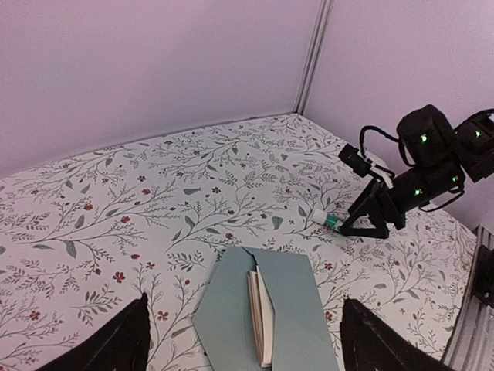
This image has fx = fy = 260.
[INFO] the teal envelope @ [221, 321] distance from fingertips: 22 centimeters
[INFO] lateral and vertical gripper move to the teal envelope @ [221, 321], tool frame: Left 3 centimeters, down 18 centimeters
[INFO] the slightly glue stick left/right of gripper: Right
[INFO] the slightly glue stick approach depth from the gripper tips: 31 centimeters
